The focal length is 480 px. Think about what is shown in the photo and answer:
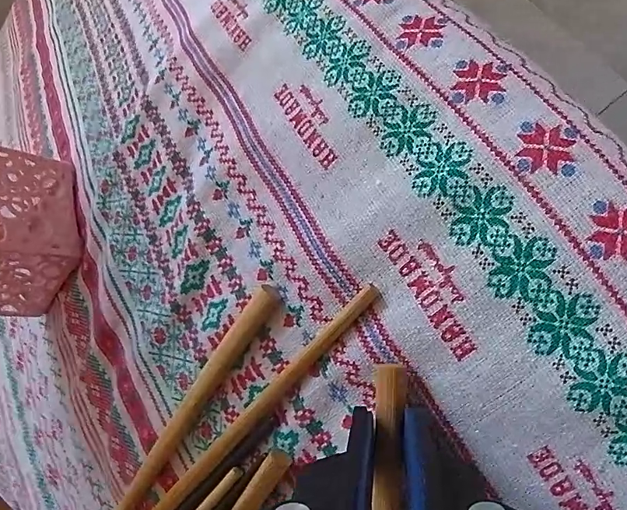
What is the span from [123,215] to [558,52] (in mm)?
414

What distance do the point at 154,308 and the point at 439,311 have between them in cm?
11.9

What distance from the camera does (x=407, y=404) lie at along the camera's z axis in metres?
0.119

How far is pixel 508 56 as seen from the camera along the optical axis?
0.399 ft

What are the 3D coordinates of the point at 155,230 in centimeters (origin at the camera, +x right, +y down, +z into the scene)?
(-6.7, -1.1, 19.6)

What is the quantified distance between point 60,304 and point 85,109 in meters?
0.116

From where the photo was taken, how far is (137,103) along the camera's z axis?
21.1 cm

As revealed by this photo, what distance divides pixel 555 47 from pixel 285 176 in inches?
15.25

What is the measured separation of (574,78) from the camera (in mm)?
386

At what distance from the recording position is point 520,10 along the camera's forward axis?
42.5cm

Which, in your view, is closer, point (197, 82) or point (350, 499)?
point (350, 499)

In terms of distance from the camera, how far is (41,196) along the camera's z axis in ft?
0.757

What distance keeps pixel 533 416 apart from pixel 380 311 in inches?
1.96

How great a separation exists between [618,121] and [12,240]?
46.1 centimetres

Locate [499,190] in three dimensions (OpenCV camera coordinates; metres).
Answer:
(0.046, -0.017, 0.113)

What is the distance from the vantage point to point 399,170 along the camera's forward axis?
0.131 meters

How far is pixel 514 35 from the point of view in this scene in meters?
0.425

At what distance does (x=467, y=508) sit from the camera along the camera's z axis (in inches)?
2.90

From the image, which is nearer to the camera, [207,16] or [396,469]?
[396,469]

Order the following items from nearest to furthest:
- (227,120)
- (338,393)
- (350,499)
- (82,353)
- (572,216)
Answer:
(350,499) → (572,216) → (338,393) → (227,120) → (82,353)

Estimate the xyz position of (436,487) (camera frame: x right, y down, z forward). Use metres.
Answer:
(0.022, 0.044, 0.081)

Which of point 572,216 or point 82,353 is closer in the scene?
point 572,216

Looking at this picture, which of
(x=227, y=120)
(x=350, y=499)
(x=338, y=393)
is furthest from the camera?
(x=227, y=120)
